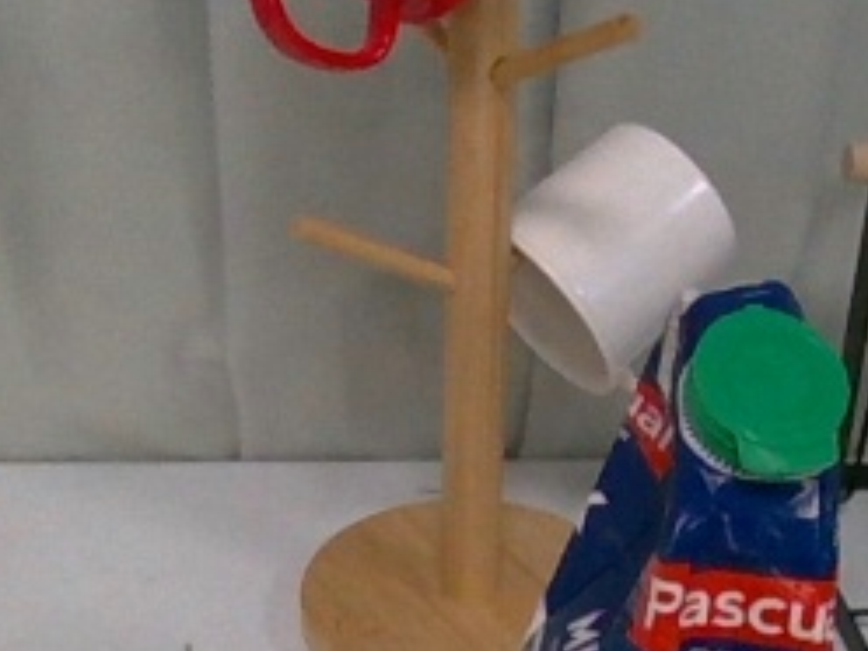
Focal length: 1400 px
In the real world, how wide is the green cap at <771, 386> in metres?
About 0.029 m.

